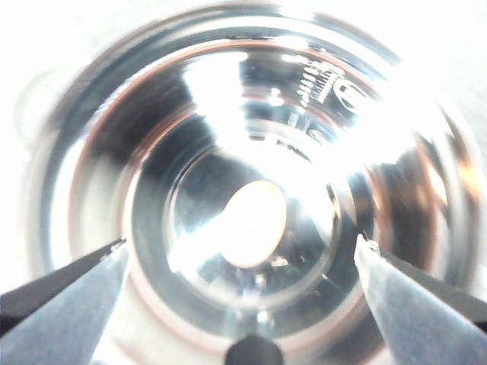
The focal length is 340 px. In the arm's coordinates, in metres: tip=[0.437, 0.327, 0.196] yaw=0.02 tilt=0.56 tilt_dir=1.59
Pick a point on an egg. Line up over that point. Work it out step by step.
Egg: pixel (255, 223)
Where the gripper would land: (248, 247)
Gap right in the image ≈ 0.005 m
Gap up in the image ≈ 0.020 m
Image right, in the arm's axes = (cos(yaw), sin(yaw)) = (cos(0.02), sin(0.02)) = (1.000, 0.020)
Image up, in the arm's axes = (-sin(yaw), cos(yaw)) = (-0.020, 1.000)
Move = gap right * image right + gap up * image up = 0.005 * (1.000, 0.020) + 0.020 * (-0.020, 1.000) = (0.005, 0.020) m
New position = tip + move = (0.437, 0.327) + (0.005, 0.020) = (0.442, 0.347) m
Distance to move = sqrt(0.005^2 + 0.020^2) = 0.021 m
Lined up to begin with (within 0.02 m)? 0.021 >= 0.02, so no
